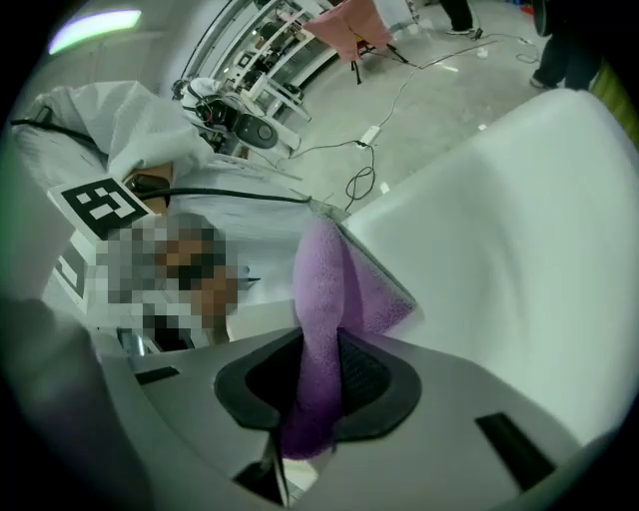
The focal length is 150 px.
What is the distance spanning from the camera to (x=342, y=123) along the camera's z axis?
1.28 meters

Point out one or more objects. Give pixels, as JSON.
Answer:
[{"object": "purple cloth", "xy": [321, 290]}, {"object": "white tabletop", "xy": [519, 221]}]

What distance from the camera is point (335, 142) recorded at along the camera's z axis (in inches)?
51.45

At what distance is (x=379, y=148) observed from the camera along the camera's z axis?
1010mm
